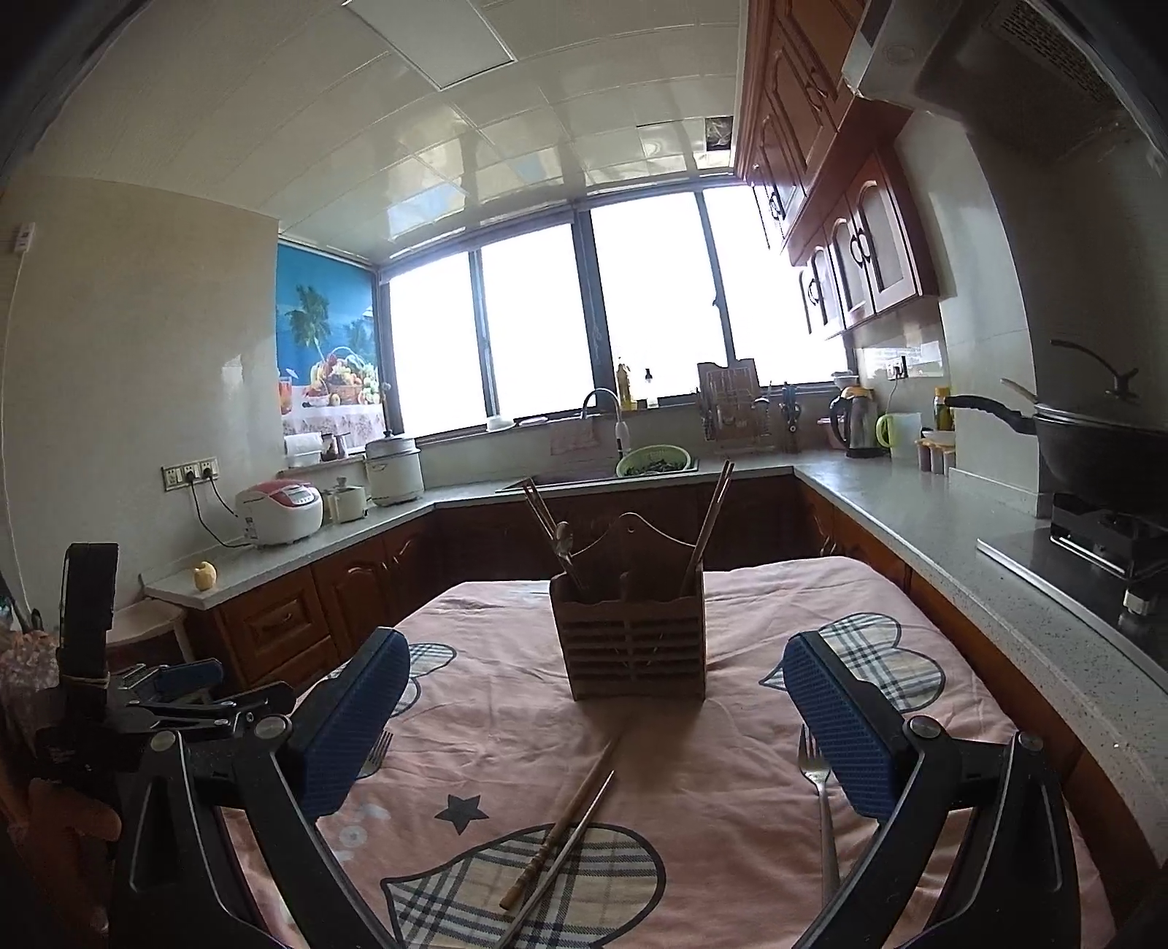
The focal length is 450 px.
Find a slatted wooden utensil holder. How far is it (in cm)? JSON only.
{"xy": [630, 637], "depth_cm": 39.5}
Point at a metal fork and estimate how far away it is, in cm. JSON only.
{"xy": [812, 766], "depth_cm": 26.6}
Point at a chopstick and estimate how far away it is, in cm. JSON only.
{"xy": [553, 871], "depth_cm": 21.3}
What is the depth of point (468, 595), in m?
0.759
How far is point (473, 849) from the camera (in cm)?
23.6
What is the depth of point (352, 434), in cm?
205.4
